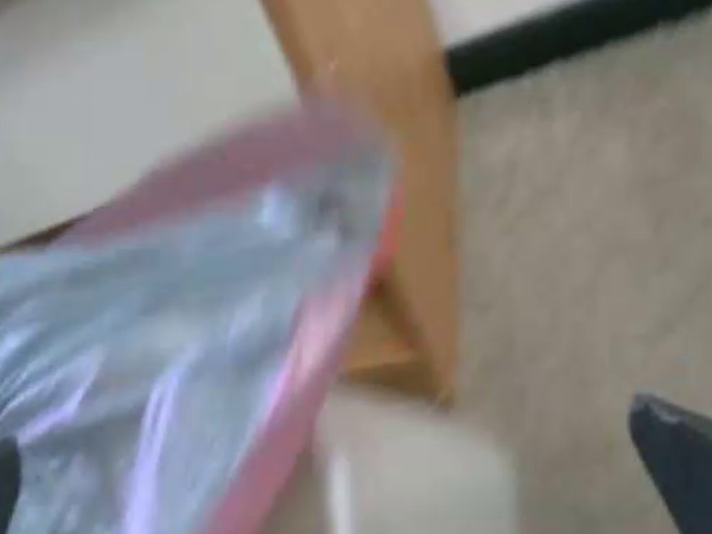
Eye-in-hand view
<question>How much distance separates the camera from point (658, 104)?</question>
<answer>It's about 71.7 cm away.</answer>
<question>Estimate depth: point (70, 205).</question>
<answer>Depth: 51.8 cm.</answer>
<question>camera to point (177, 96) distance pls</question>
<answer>It's about 45.3 cm away.</answer>
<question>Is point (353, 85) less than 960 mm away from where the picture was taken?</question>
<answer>yep</answer>
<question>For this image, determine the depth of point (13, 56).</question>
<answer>42.7 cm or so.</answer>
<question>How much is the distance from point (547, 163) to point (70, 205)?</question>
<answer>Roughly 47.3 cm.</answer>
